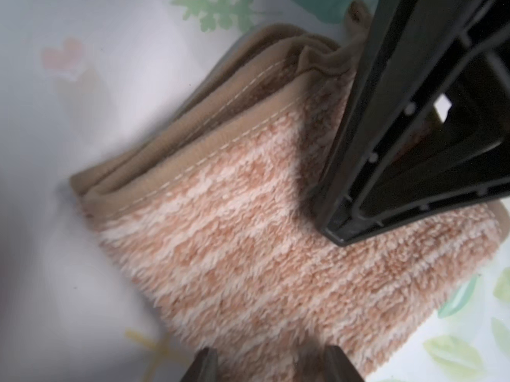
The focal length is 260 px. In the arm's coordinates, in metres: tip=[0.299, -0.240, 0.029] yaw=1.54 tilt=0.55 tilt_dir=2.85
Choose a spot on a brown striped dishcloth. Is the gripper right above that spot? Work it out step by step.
Brown striped dishcloth: at (200, 222)
Spot straight below the gripper: (271, 338)
Offset right in the image ~ -0.027 m
Offset up in the image ~ 0.041 m
Image right, in the arm's axes = (cos(yaw), sin(yaw)) = (cos(1.54), sin(1.54)) = (0.031, 1.000)
Image up, in the arm's axes = (-sin(yaw), cos(yaw)) = (-1.000, 0.031)
Move = offset right * image right + offset up * image up = -0.027 * (0.031, 1.000) + 0.041 * (-1.000, 0.031) = (-0.042, -0.026) m
Goal = tip + move = (0.299, -0.240) + (-0.042, -0.026) = (0.257, -0.266) m
Distance to move = sqrt((-0.042)**2 + (-0.026)**2) = 0.049 m
Lined up (within 0.02 m)? 0.049 >= 0.02, so no
